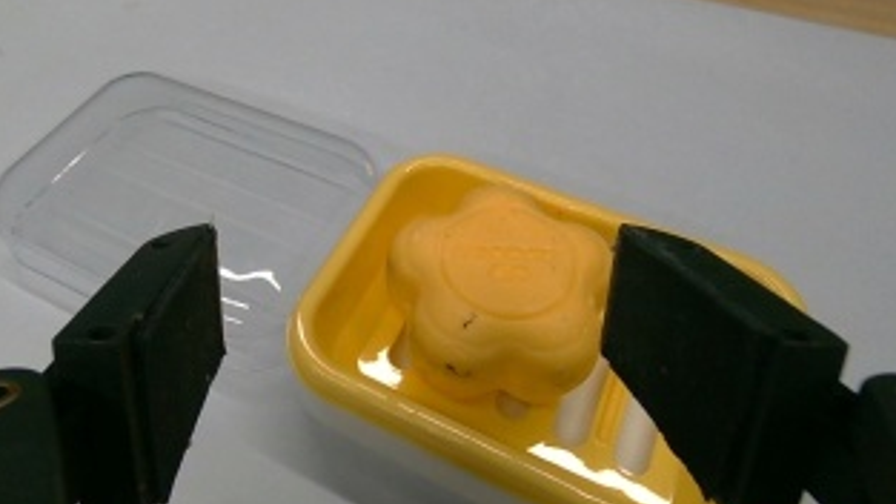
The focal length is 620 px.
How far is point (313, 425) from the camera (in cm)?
19.2
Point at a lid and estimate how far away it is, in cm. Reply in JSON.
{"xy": [164, 158], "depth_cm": 26.3}
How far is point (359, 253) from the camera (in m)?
0.19
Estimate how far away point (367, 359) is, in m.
0.19
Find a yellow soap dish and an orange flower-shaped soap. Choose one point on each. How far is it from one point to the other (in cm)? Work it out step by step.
Yellow soap dish: at (573, 451), depth ≈ 17.6 cm
Orange flower-shaped soap: at (496, 267), depth ≈ 16.8 cm
Gap in the image plane ≈ 5.8 cm
Depth gap = 17.6 - 16.8 = 0.8 cm
Straight-line distance = √(gap in the image plane² + depth gap²) = √(5.8² + 0.8²) = 5.9 cm
